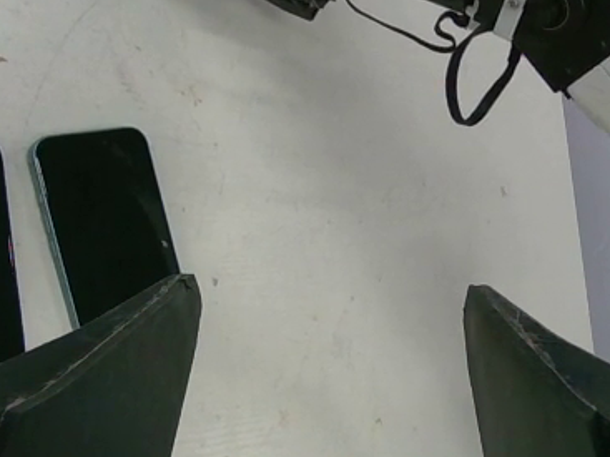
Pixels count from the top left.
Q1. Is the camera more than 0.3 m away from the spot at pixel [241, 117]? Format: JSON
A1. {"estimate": true}

